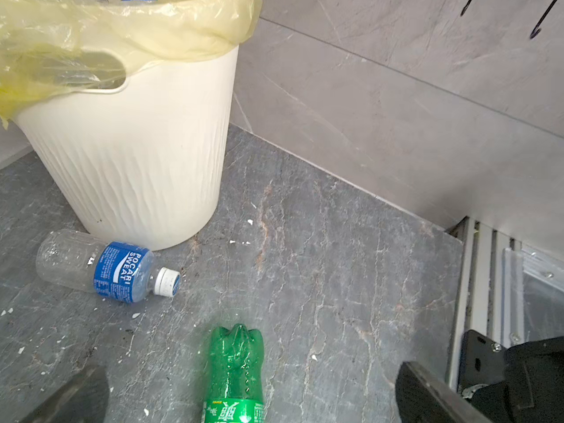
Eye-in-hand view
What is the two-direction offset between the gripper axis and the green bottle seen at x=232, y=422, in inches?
0.7 inches left, then 7.5 inches down

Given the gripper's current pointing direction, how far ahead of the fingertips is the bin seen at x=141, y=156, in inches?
8.7 inches

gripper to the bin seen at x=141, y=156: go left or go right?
left

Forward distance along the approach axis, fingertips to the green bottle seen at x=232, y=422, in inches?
4.0 inches

